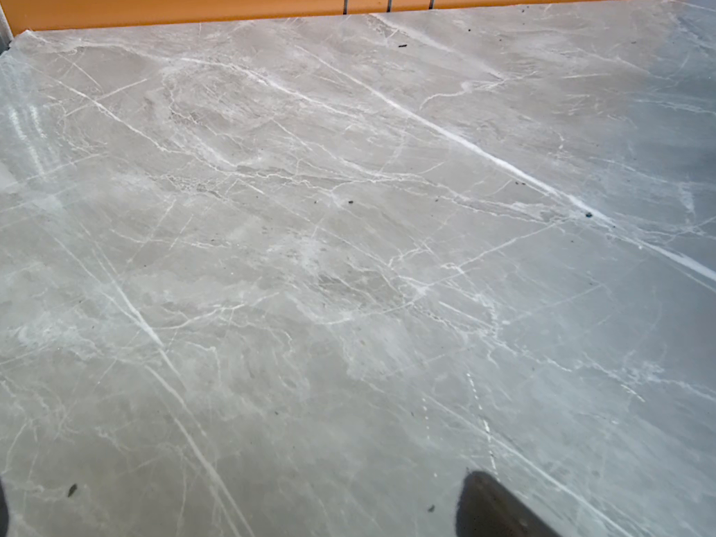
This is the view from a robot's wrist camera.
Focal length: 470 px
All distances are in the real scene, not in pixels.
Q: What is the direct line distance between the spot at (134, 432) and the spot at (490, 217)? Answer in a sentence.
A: They're about 191 millimeters apart.
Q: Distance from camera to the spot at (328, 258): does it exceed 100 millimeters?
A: yes
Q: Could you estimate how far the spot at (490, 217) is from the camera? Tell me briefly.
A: 255 millimeters, roughly.
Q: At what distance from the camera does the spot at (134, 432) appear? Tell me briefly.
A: 170 millimeters or so.
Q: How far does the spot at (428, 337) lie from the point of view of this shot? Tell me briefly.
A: 210 millimeters.
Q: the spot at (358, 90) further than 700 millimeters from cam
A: no
